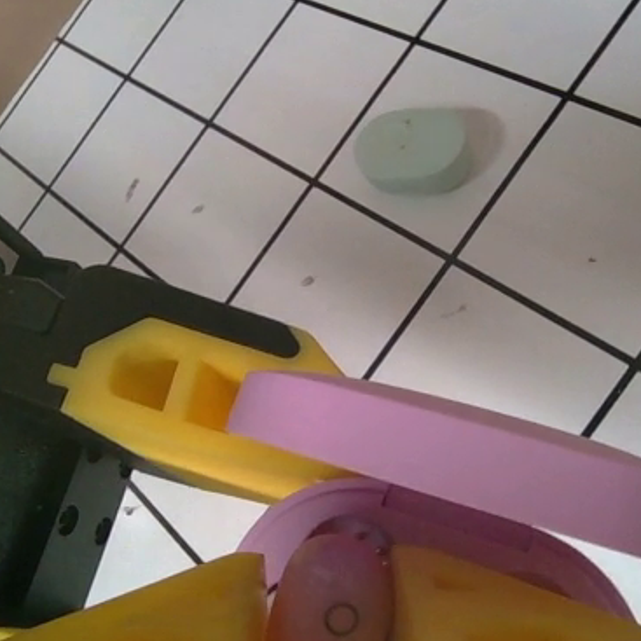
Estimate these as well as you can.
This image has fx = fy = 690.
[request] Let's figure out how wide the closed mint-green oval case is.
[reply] roughly 5.9 centimeters
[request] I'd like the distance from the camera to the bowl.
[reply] roughly 9.4 centimeters
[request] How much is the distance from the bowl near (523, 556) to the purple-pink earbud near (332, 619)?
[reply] roughly 3.0 centimeters
